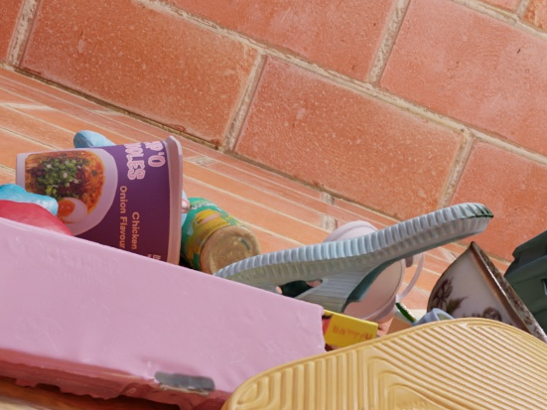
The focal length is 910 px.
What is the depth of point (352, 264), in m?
0.81
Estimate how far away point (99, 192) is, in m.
0.68
